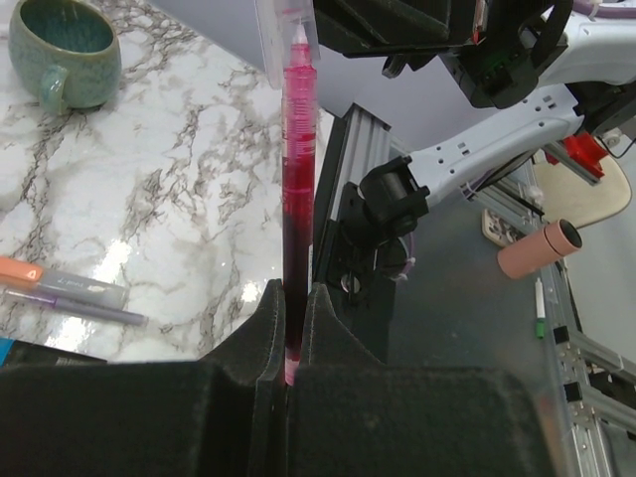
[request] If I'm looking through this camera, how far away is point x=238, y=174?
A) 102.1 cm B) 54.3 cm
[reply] B
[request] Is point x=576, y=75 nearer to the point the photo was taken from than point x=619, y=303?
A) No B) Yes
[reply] B
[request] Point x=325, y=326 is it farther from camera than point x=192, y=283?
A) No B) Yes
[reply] A
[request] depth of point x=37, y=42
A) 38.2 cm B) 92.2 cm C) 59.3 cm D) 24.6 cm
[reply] A
